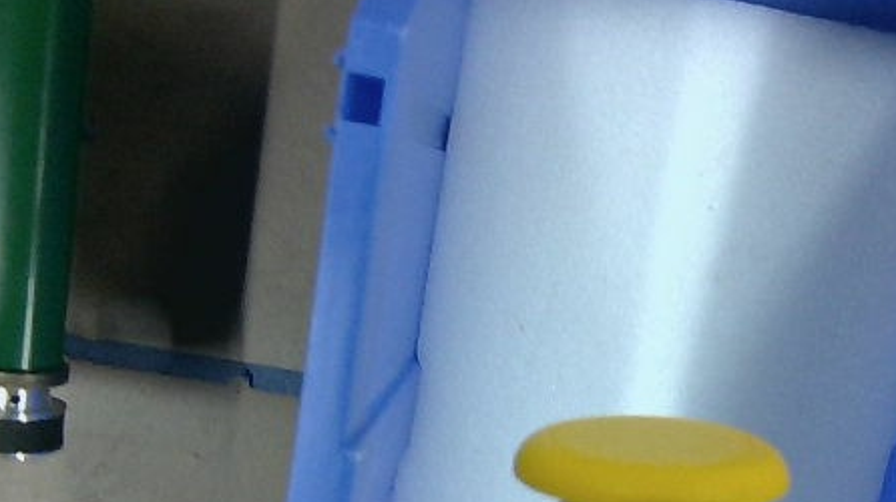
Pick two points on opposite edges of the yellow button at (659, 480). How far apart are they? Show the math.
Actual size ≈ 4.2 cm
Edges: (516, 473), (789, 488)
Size in pixels = sqrt((789 - 516)^2 + (488 - 473)^2) = 273 px
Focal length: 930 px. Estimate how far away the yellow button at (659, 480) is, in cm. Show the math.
Depth = focal length * actual size / size in pixels = 930 * 4.2 / 273 = 14.3 cm
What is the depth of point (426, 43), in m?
0.232
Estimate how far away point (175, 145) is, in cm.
33.6
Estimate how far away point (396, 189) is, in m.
0.230
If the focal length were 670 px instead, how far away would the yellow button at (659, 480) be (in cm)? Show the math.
Depth = focal length * actual size / size in pixels = 670 * 4.2 / 273 = 10.3 cm
